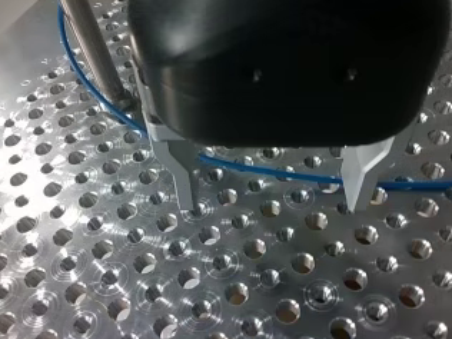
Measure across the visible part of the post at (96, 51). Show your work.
Real size ~ 1.1 cm
Edge pixels: (85, 57), (106, 48)
Apparent size = sqrt((106 - 85)**2 + (57 - 48)**2) = 23 px
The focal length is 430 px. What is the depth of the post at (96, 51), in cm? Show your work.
Distance = focal length * real size / apparent size = 430 * 1.1 / 23 = 20.6 cm
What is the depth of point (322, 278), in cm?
16.5
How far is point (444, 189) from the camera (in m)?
0.183
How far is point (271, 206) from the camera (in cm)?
18.9
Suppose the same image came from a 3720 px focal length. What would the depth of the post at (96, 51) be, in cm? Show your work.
Distance = focal length * real size / apparent size = 3720 * 1.1 / 23 = 177.9 cm
